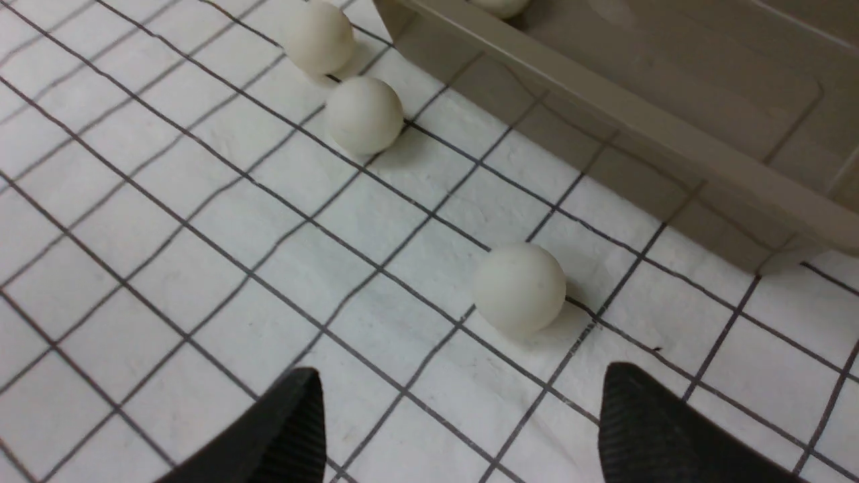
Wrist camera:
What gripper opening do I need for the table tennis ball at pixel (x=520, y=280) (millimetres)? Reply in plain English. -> The true width of the table tennis ball at pixel (x=520, y=280) is 39 millimetres.
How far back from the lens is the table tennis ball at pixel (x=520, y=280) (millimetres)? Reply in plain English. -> Along the camera's viewing axis, the table tennis ball at pixel (x=520, y=280) is 249 millimetres out.
